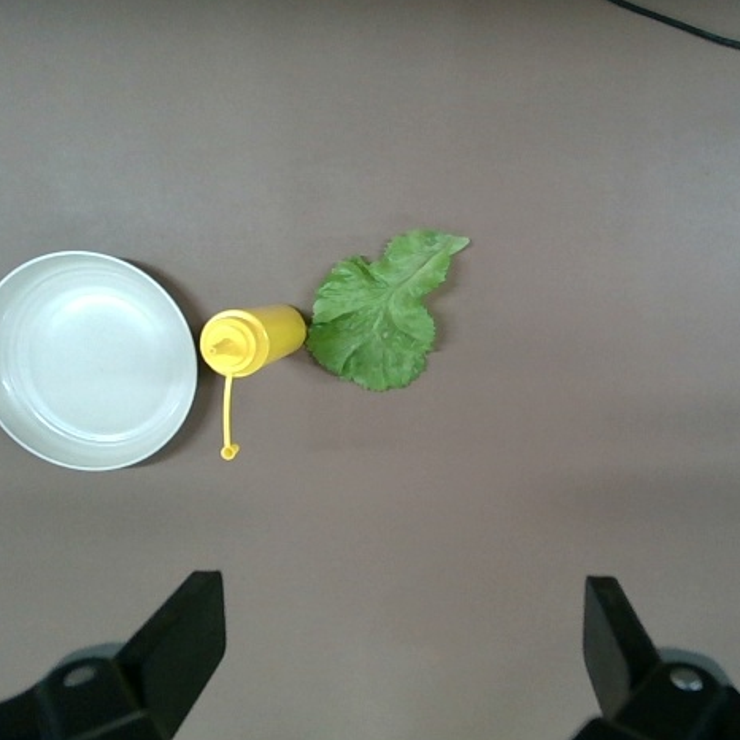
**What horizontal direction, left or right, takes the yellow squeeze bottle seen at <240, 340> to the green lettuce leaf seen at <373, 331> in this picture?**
right

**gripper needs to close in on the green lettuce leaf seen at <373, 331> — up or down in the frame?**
up

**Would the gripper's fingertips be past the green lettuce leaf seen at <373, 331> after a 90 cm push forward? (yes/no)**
yes

